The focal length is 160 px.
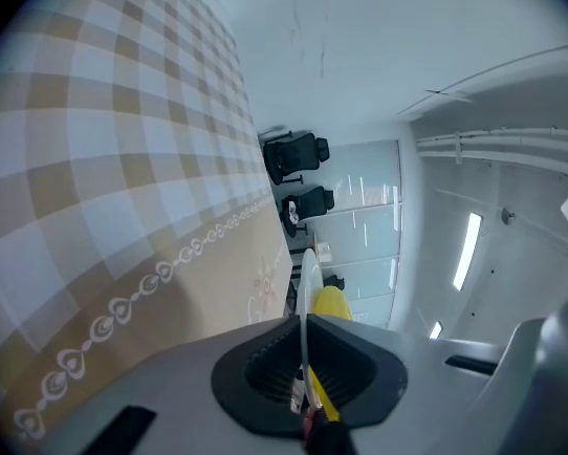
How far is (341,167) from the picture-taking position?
2.354 metres

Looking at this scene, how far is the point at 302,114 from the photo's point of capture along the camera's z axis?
145.6cm

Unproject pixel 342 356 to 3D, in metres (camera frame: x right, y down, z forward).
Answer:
(0.029, 0.067, 0.064)

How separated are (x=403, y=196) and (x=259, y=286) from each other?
2974 mm

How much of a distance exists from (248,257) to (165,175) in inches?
7.61

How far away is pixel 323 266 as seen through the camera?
117.60 inches

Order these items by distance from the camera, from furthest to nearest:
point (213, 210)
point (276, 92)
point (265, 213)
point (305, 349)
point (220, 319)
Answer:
1. point (276, 92)
2. point (265, 213)
3. point (213, 210)
4. point (220, 319)
5. point (305, 349)

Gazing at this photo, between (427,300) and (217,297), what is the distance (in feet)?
14.352

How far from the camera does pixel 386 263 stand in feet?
9.022

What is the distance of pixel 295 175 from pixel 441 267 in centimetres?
325.6

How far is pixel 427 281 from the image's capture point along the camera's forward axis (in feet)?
8.366

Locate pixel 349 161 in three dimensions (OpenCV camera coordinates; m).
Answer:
(1.020, -1.055, 2.304)

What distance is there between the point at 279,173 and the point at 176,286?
7.095 feet

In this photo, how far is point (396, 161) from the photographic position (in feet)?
7.057

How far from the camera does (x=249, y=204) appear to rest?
1.121 ft

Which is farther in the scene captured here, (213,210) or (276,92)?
(276,92)

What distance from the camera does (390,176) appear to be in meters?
2.254

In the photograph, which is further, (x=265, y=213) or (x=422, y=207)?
(x=422, y=207)

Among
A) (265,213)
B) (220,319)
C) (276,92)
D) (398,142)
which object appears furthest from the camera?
(398,142)

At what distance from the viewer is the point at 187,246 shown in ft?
0.535

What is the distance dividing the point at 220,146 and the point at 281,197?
244.5 centimetres

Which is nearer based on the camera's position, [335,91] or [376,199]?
[335,91]

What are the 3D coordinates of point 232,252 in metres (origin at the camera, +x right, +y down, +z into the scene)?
(-0.082, 0.038, 0.245)
